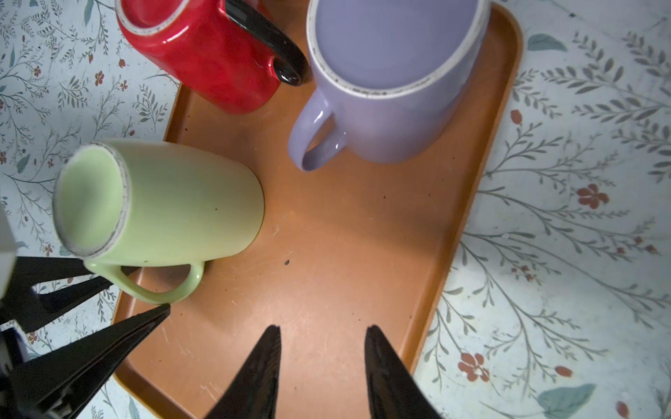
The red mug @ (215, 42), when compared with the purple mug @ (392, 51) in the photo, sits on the left.
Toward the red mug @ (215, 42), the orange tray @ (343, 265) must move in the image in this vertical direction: up.
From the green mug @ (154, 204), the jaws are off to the right as seen in the photo.
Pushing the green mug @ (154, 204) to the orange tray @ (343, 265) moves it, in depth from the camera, farther
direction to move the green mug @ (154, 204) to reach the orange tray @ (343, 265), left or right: right
